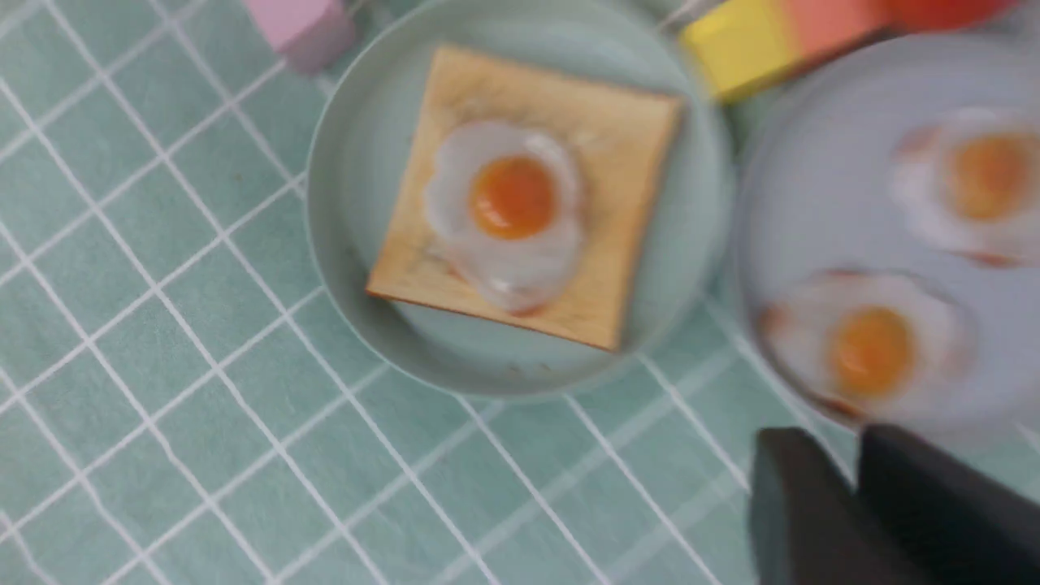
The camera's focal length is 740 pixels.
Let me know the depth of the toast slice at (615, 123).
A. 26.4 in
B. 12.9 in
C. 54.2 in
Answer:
B. 12.9 in
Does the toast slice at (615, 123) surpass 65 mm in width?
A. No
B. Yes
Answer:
B. Yes
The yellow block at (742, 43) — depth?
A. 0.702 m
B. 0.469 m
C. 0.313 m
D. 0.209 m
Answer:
C. 0.313 m
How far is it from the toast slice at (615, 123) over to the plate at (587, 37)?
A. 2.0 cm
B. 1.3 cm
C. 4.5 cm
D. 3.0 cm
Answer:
C. 4.5 cm
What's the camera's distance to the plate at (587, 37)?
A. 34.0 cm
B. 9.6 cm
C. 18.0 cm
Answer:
A. 34.0 cm
